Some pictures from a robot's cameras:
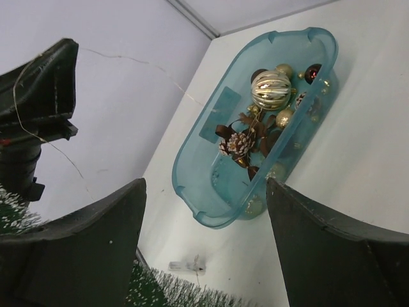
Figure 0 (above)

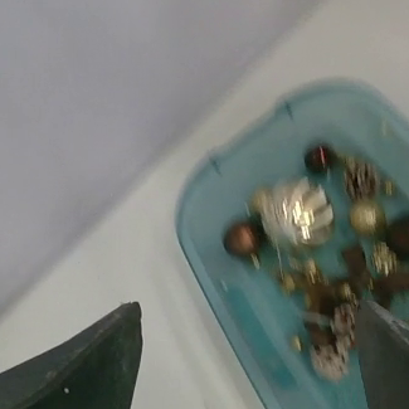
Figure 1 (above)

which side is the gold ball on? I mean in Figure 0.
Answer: right
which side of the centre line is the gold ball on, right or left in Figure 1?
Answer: right
